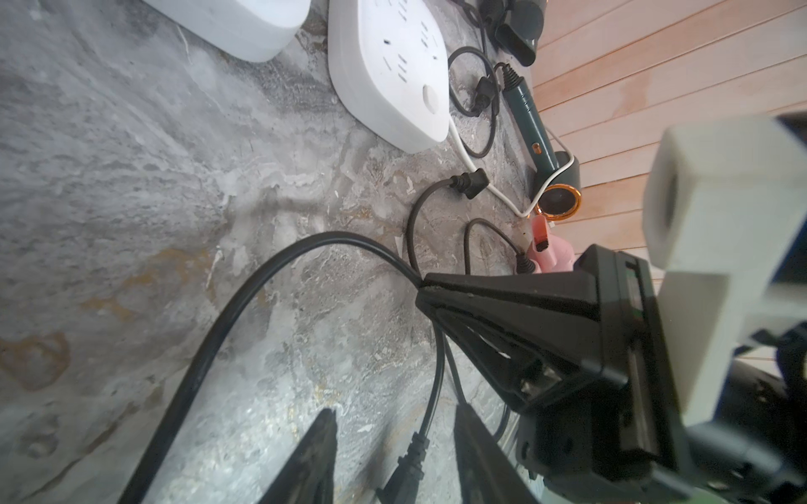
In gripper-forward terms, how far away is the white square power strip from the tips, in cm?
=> I'd say 12.9 centimetres.
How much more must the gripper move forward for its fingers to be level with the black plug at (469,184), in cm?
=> 20.5 centimetres from the fingertips.
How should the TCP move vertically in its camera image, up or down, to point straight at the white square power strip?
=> Head up to aim at the white square power strip.
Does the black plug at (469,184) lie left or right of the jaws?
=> Confirmed: right.
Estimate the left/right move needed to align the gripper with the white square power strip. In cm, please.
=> Approximately 0.5 centimetres left.
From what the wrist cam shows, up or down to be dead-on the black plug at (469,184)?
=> That's a move up.
